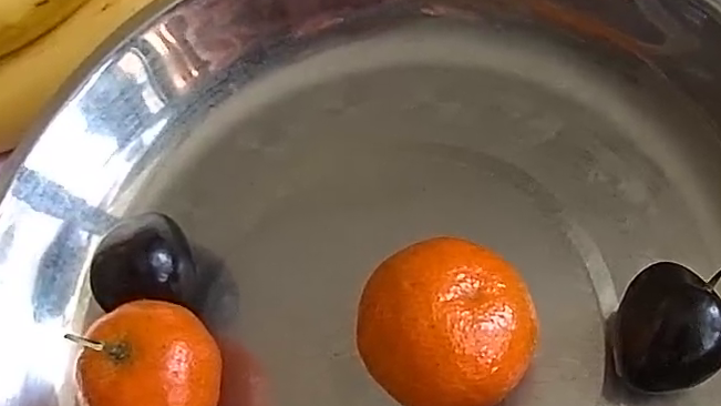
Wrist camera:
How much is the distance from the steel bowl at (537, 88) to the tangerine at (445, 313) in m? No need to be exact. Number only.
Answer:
0.08
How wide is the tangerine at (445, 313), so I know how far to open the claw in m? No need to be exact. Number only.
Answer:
0.04
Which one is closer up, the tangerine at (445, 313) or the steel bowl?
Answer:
tangerine
